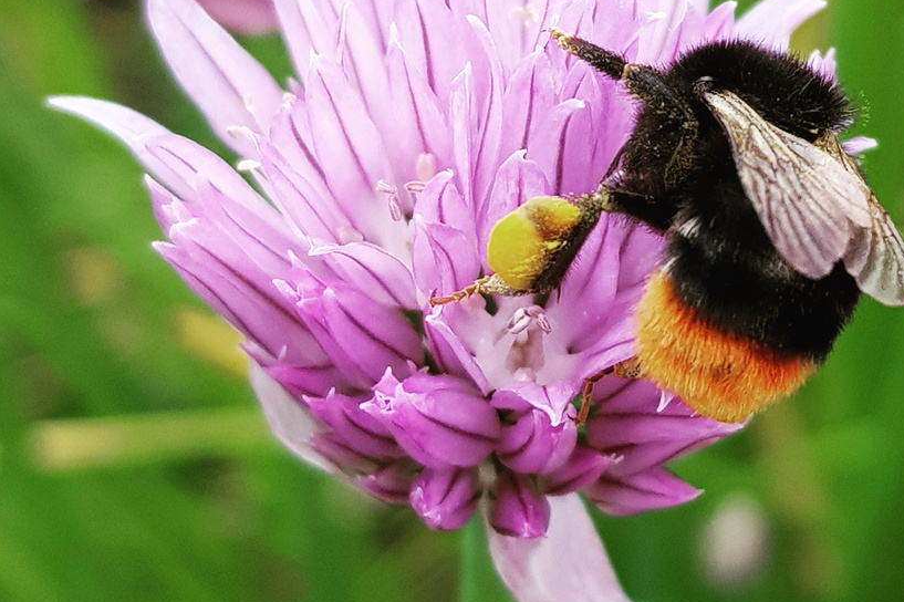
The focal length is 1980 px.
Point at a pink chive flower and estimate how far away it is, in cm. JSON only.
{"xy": [419, 227], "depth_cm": 7.3}
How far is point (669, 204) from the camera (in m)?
0.076
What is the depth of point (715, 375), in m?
0.073
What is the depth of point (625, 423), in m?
0.077
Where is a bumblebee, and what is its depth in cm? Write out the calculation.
Location: (726, 224)
Edges: (554, 30), (820, 363)
Size in pixels = √((820 - 554)² + (363 - 30)²) = 426 px
Physical size ≈ 1.6 cm
Distance from the camera = focal length · physical size / size in pixels = 1980 · 1.6 / 426 = 7.4 cm
